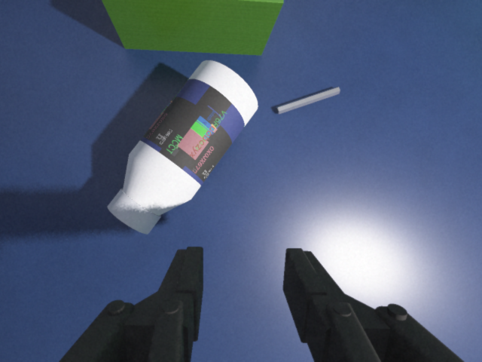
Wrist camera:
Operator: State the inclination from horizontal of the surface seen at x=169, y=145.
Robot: 6 degrees
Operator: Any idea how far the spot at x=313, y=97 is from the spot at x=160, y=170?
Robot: 132 millimeters
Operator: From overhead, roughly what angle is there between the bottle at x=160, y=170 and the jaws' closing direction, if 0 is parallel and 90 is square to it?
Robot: 55 degrees
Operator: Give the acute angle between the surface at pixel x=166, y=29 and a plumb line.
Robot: 0 degrees
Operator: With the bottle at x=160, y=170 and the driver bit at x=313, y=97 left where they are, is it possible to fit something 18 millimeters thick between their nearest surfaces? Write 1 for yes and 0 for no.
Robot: 1
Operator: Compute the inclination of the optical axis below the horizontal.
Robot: 79 degrees
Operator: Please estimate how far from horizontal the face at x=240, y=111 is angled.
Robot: 47 degrees
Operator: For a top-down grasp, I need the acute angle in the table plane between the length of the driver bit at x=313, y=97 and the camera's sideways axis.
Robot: 21 degrees
